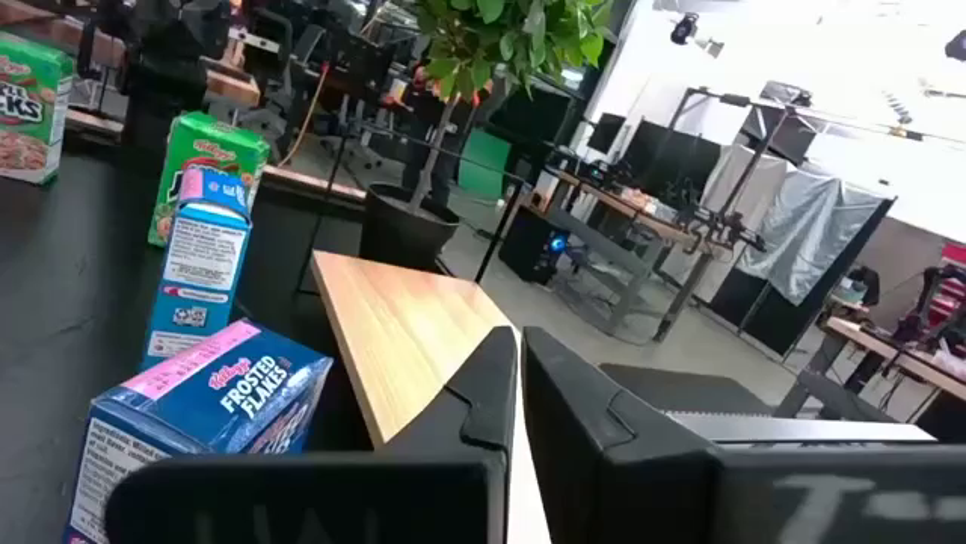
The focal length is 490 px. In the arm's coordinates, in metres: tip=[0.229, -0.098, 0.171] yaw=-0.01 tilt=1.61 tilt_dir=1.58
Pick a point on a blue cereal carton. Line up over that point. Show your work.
Blue cereal carton: pixel (227, 399)
Where the gripper would land: below the picture
Error right in the picture ≈ -0.070 m
Error up in the picture ≈ 0.038 m
Picture right, in the arm's axes = (cos(yaw), sin(yaw)) = (cos(-0.01), sin(-0.01)) = (1.000, -0.010)
Picture up, in the arm's axes = (-sin(yaw), cos(yaw)) = (0.010, 1.000)
Move = error right × picture right + error up × picture up = -0.070 × (1.000, -0.010) + 0.038 × (0.010, 1.000) = (-0.070, 0.039) m
Target = tip + move = (0.229, -0.098) + (-0.070, 0.039) = (0.159, -0.059) m
Length of the move = √((-0.070)² + 0.039²) = 0.080 m
Already lined up (within 0.02 m)? 0.080 ≥ 0.02, so no
